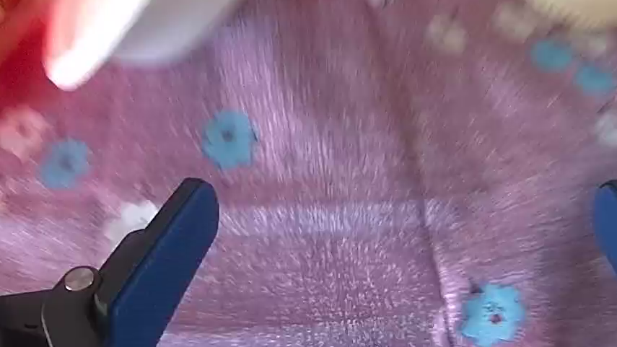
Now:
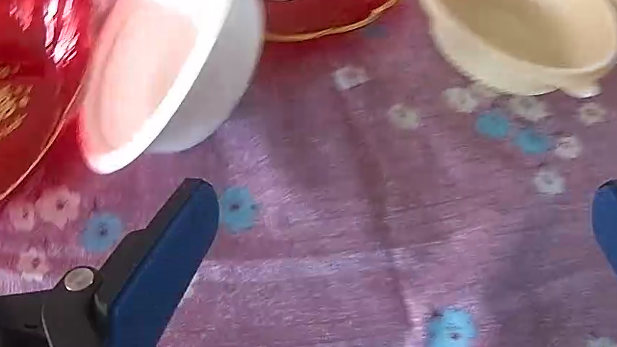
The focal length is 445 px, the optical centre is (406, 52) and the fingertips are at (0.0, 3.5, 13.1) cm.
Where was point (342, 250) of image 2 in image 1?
[360, 198]
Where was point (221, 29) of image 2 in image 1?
out of view
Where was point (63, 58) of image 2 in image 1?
out of view
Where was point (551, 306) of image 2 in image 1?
[607, 284]
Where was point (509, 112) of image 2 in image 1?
[569, 42]
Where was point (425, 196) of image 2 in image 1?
[467, 136]
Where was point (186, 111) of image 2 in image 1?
[166, 5]
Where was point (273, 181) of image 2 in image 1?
[276, 104]
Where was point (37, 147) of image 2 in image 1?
out of view
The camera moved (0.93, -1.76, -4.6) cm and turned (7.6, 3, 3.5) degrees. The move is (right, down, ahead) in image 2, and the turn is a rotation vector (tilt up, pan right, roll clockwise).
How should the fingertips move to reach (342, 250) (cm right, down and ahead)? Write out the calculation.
In image 1: (360, 198)
Lens distortion: too large to triangulate
Estimated depth ≈ 19.2 cm
Right of the camera ≈ -3.0 cm
Down from the camera ≈ 9.2 cm
Offset = (right, down, depth) - fingertips = (-3.0, 9.2, 19.2) - (0.0, 3.5, 13.1) = (-3.0, 5.7, 6.1) cm
Between the fingers? no
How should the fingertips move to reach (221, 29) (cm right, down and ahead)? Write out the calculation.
In image 1: out of view, so can't triangulate
Estimated depth ≈ 15.2 cm
Right of the camera ≈ -6.7 cm
Down from the camera ≈ -0.8 cm
Offset = (right, down, depth) - fingertips = (-6.7, -0.8, 15.2) - (0.0, 3.5, 13.1) = (-6.7, -4.3, 2.1) cm
Between the fingers? no
